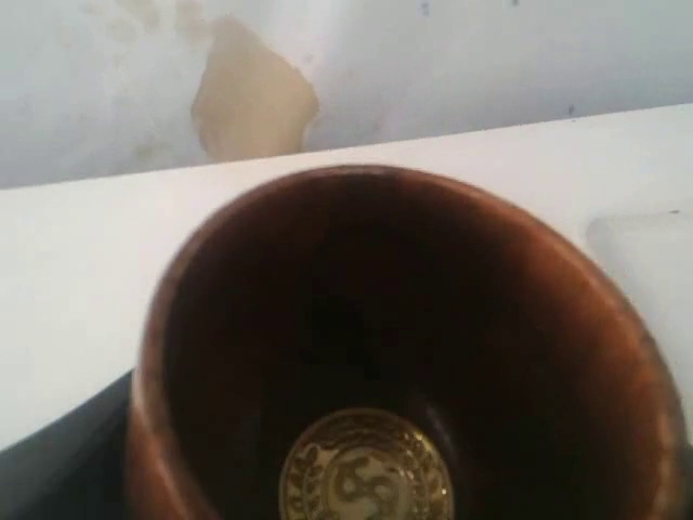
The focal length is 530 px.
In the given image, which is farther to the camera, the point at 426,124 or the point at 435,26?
the point at 426,124

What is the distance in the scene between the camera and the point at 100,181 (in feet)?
1.505

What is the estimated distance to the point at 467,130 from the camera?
0.491 m

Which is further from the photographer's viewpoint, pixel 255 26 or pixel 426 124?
pixel 426 124

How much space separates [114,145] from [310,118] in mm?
161

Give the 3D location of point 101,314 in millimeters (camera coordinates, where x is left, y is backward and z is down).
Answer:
(169, -374, 55)

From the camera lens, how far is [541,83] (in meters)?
0.469

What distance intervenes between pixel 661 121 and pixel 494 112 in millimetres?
132

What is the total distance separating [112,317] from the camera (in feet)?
1.217

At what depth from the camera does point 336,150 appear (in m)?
0.449

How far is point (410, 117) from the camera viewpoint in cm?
46.8

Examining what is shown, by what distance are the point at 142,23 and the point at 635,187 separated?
1.206 ft

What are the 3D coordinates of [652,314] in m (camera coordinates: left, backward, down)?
(-0.189, -0.330, 0.048)

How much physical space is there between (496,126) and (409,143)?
3.92 inches

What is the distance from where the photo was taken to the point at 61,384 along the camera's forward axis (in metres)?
0.343

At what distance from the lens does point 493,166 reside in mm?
424

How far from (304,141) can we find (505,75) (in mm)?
179

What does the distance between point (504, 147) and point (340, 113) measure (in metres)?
0.138

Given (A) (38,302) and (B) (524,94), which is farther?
(B) (524,94)

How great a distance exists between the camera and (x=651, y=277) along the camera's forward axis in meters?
0.347

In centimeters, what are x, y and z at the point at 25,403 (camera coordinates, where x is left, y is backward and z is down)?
(20.0, -33.7, 10.5)
